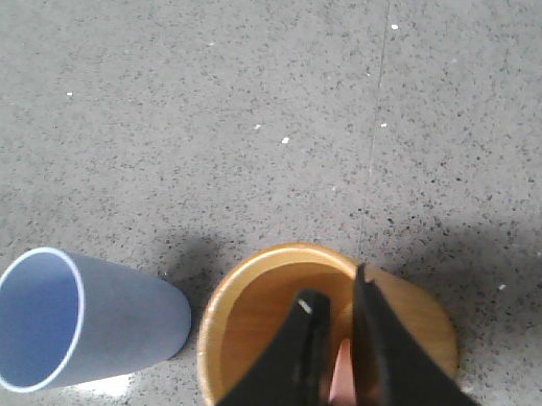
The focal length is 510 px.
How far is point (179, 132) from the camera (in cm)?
42.5
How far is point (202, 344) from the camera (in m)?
0.211
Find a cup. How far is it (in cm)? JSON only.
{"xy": [84, 318], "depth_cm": 26.7}
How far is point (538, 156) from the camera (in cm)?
30.4
